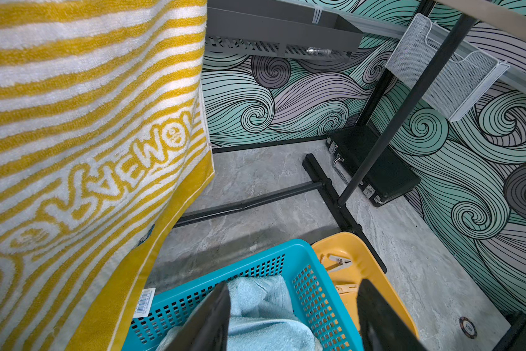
To drag the label at (143,307) toward the middle of the image, which side of it do you hold, right or left?
=> right
Which way, right or left, should you tell someone standing in front of the camera and facing it to turn so the label at (143,307) is straight ahead?
=> right
